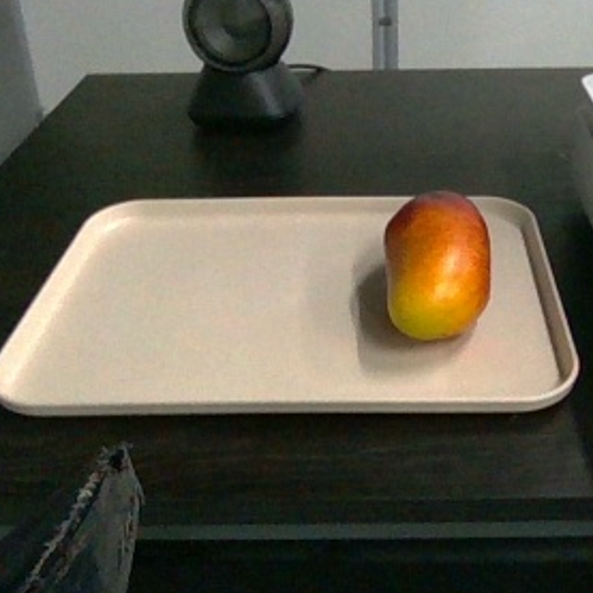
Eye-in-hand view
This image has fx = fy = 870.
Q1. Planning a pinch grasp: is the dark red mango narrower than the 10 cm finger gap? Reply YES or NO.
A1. YES

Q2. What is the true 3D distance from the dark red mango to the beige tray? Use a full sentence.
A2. The dark red mango and the beige tray sit about 15.1 cm from each other.

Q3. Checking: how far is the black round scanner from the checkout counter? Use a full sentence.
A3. Taking depth into account, the black round scanner and the checkout counter are 45.2 cm apart.

